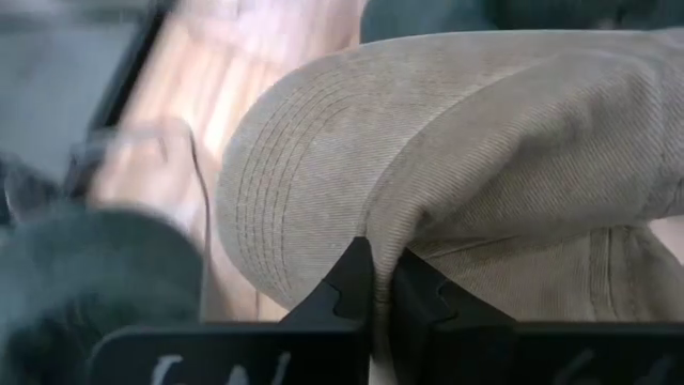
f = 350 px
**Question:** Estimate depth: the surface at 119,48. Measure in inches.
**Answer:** It's about 17.8 in away.

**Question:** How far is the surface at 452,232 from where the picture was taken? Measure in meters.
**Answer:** Its depth is about 0.121 m.

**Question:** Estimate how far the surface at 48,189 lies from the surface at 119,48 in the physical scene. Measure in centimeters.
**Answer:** I get 20.2 cm.

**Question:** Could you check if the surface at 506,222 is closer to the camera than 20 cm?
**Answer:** Yes.

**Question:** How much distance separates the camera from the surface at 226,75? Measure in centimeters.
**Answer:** About 39.6 cm.

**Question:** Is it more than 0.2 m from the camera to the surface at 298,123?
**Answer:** No.

